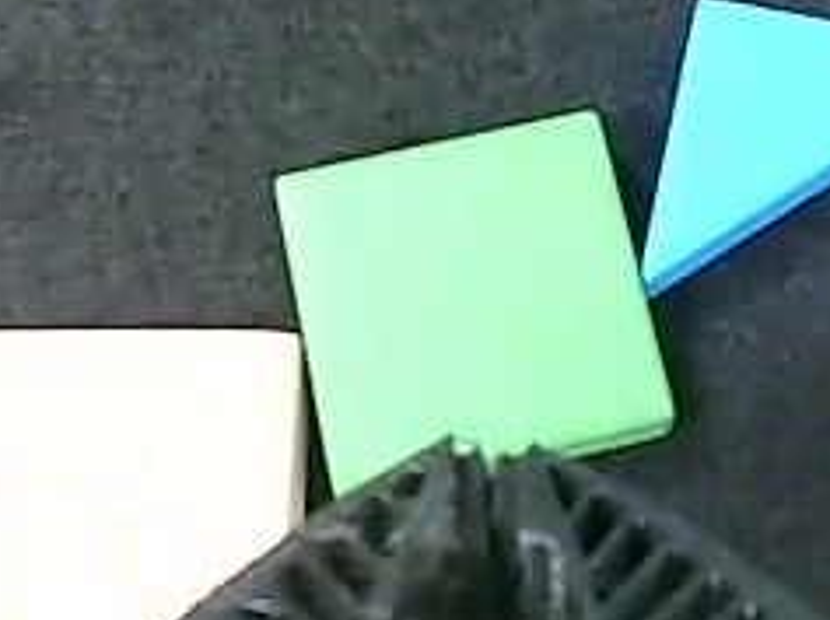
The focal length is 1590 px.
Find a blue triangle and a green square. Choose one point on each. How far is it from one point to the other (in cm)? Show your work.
Blue triangle: pixel (789, 96), depth ≈ 17.4 cm
Green square: pixel (471, 295), depth ≈ 16.6 cm
Offset across the image ≈ 4.0 cm
Depth offset = 17.4 − 16.6 = 0.8 cm
Distance = √(offset across the image² + depth offset²) = √(4.0² + 0.8²) = 4.1 cm
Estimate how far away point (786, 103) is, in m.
0.174
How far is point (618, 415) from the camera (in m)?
0.162
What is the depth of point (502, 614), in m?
0.125
